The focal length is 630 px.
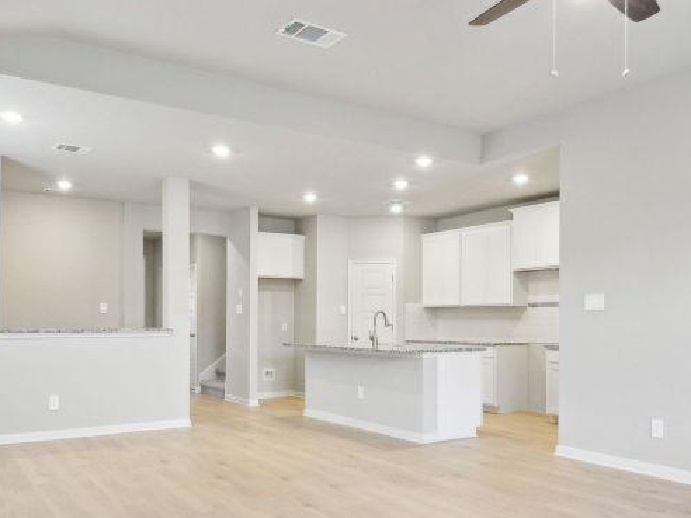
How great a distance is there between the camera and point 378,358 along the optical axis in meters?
6.11

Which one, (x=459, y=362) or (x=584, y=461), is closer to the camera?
(x=584, y=461)

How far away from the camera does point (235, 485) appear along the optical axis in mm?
4146

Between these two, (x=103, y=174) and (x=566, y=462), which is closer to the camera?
(x=566, y=462)

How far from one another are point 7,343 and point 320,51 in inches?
150

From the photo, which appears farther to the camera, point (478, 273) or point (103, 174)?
point (478, 273)

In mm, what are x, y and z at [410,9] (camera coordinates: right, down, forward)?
(377, -1424, 3776)

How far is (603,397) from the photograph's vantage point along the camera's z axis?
4.86 metres

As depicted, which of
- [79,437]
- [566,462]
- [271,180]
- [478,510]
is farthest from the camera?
[271,180]

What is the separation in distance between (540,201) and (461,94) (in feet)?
10.3

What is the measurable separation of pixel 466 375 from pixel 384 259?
349 centimetres

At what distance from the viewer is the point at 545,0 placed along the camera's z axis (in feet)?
12.2

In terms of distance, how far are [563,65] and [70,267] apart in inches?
235

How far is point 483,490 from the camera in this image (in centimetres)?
402

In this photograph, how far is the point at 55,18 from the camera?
3881 millimetres

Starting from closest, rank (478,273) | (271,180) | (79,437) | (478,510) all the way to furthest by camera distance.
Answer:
(478,510) → (79,437) → (271,180) → (478,273)

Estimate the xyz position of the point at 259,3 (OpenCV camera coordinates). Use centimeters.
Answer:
(-49, -143, 372)

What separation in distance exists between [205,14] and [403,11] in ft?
3.81

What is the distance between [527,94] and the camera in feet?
17.0

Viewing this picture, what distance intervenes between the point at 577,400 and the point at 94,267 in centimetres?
583

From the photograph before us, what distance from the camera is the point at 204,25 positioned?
4001mm

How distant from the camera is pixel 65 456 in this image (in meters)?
4.98

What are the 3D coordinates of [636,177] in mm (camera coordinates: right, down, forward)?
(2207, -604, 4840)
